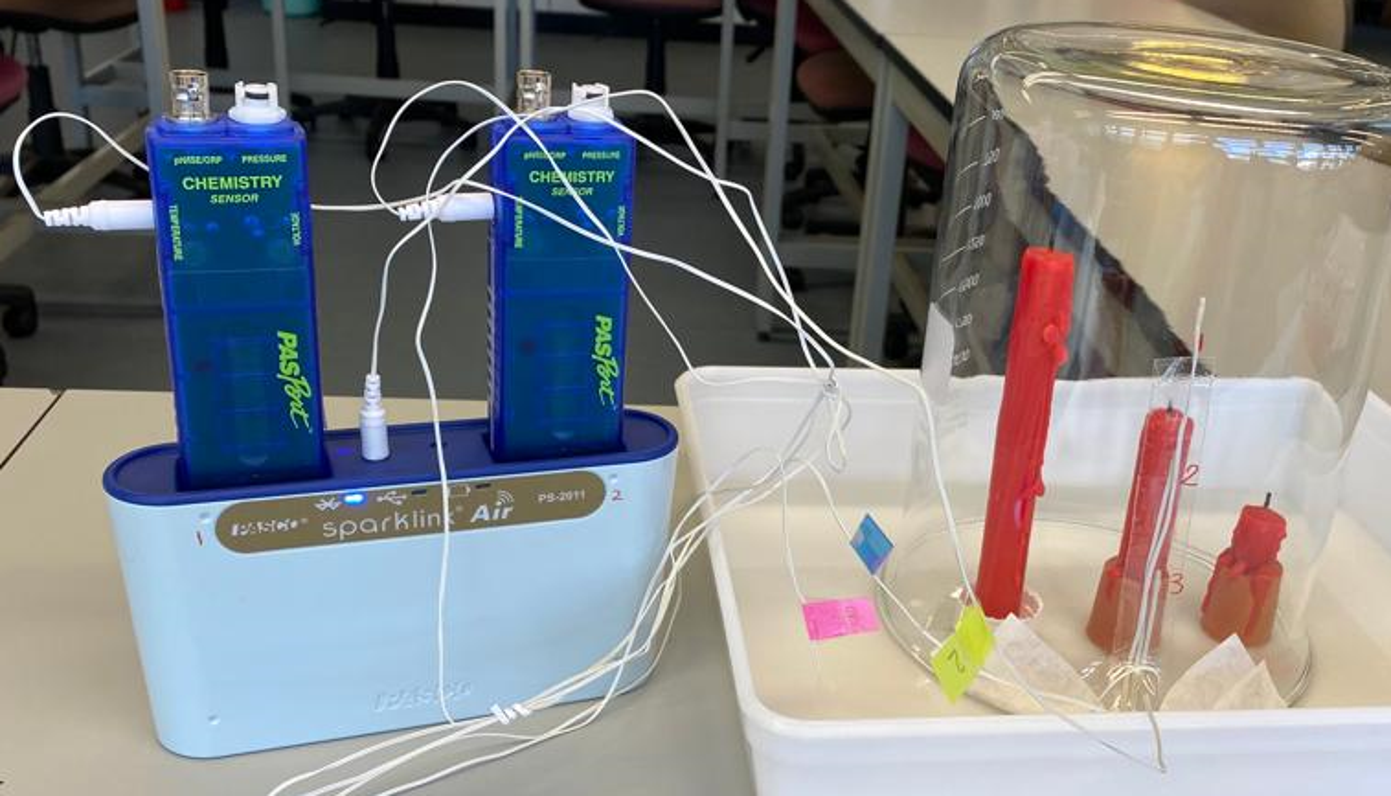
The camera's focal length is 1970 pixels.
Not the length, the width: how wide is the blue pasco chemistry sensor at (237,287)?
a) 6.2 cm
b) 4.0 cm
b)
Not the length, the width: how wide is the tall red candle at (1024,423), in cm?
1.4 cm.
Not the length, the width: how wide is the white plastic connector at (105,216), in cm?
0.9 cm.
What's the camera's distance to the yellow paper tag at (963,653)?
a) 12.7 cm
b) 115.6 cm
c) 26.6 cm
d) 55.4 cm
d)
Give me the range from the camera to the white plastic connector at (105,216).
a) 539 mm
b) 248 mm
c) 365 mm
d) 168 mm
a)
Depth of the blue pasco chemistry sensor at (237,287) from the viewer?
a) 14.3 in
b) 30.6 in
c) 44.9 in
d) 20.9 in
d)
